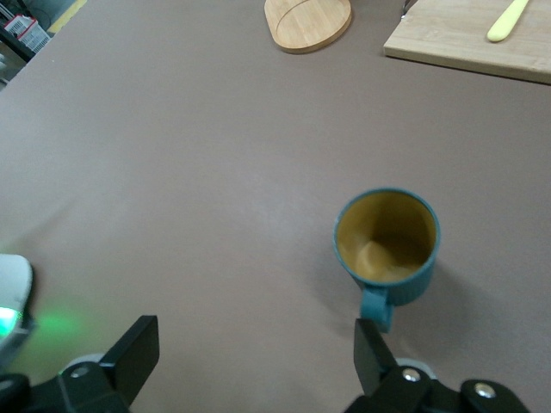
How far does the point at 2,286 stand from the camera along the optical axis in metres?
0.491

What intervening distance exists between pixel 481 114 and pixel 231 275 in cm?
35.2

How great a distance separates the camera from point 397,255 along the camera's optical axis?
0.347 metres

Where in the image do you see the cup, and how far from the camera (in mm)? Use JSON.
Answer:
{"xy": [387, 237], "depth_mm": 354}

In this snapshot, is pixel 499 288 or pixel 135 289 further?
pixel 135 289

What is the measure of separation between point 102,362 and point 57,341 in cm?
44.5

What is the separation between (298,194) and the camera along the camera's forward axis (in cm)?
42.6

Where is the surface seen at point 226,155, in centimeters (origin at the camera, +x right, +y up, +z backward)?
(-7.7, 8.3, -50.3)

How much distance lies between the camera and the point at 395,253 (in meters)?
0.348

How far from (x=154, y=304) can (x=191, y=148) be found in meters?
0.247

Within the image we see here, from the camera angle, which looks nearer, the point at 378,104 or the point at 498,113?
the point at 498,113

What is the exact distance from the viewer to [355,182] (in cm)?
40.5

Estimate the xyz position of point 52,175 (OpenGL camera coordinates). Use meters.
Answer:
(-0.445, 0.067, -0.652)

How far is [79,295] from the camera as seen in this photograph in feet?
1.589

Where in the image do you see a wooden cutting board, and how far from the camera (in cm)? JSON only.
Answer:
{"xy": [465, 35], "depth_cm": 42.2}

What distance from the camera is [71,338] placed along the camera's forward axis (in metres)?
0.455

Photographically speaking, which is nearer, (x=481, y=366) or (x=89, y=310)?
(x=481, y=366)

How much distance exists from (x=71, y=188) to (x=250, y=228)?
0.396m

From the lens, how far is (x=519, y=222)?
32.1 centimetres
